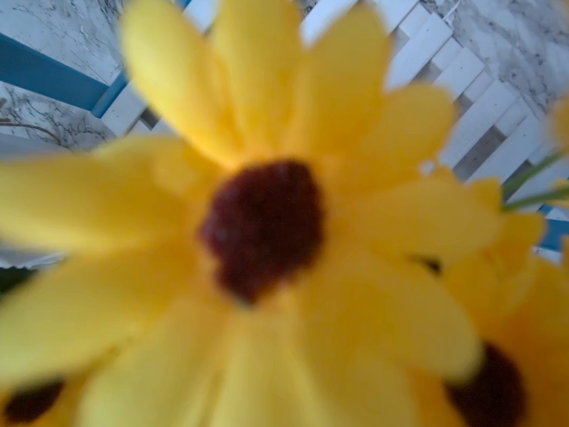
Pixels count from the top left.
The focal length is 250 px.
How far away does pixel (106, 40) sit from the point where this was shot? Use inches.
8.3 in
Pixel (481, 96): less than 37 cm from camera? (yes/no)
yes
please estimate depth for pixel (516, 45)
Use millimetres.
166 mm
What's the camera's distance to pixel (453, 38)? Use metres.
0.159 m
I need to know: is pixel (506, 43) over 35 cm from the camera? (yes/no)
no
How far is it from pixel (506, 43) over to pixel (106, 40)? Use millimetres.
308 mm
